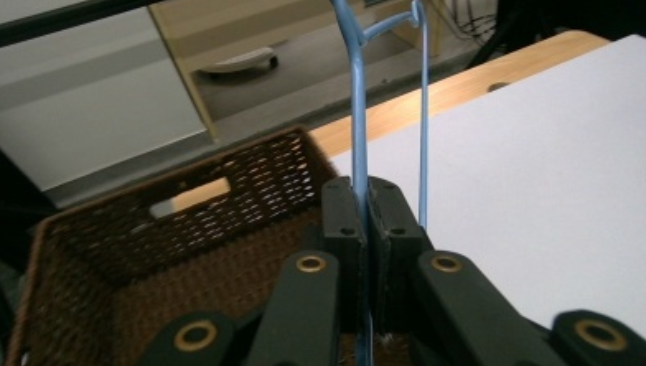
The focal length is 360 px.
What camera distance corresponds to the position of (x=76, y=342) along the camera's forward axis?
294mm

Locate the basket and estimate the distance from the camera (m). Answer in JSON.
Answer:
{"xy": [121, 261], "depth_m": 0.374}

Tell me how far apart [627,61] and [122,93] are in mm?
1408

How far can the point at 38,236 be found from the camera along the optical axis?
11.93 inches

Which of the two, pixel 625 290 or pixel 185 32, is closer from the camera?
pixel 625 290

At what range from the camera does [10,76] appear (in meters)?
1.11

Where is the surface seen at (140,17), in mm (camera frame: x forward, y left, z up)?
(1174, 600, 546)

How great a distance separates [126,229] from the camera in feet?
1.17

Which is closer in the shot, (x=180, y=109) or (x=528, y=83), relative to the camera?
(x=528, y=83)

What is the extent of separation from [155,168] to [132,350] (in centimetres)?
124.1

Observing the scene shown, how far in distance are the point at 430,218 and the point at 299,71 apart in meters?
1.58

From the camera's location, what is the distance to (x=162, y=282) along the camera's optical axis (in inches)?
15.26

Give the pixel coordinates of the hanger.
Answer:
(360, 112)

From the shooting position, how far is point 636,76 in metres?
0.53

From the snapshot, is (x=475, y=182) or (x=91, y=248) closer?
(x=91, y=248)

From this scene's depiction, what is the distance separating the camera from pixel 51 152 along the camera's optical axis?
1.29 m

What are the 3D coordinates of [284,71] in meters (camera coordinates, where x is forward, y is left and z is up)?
(1.870, 0.202, 0.580)

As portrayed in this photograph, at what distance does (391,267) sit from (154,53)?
1407mm

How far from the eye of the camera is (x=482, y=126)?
503mm
